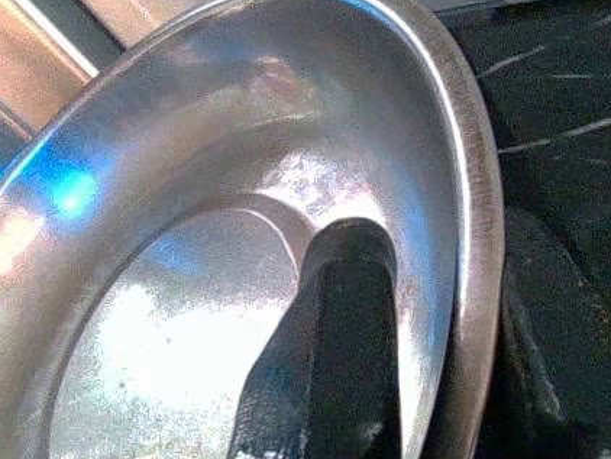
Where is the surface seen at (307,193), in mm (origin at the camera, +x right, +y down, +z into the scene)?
(1, -10, 155)

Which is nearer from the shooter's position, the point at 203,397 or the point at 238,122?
the point at 203,397

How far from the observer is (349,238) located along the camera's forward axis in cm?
8.4

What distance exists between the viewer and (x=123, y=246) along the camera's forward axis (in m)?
0.206

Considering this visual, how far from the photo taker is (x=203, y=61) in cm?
18.9

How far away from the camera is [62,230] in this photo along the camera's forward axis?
21.3cm

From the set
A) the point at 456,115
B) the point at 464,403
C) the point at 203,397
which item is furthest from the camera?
the point at 203,397

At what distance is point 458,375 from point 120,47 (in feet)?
0.761

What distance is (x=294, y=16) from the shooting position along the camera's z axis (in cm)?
15.2

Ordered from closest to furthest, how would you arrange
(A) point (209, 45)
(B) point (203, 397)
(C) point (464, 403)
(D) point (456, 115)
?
(C) point (464, 403), (D) point (456, 115), (B) point (203, 397), (A) point (209, 45)

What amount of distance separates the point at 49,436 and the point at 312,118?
0.122m

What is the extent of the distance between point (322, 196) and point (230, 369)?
4.9cm

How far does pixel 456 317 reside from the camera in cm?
6.9

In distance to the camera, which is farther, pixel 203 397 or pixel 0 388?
pixel 0 388

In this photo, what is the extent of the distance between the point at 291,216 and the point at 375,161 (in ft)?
0.102

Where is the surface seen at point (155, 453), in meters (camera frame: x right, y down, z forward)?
(-0.037, 0.056, 0.146)

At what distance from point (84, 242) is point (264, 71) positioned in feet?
0.301

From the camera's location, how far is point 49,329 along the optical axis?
204 millimetres

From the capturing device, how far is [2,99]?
0.793 feet

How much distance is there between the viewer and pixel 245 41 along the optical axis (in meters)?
0.174

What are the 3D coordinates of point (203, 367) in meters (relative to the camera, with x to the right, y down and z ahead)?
(-0.026, 0.035, 0.150)

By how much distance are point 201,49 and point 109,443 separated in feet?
0.392

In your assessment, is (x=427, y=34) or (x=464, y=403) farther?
(x=427, y=34)
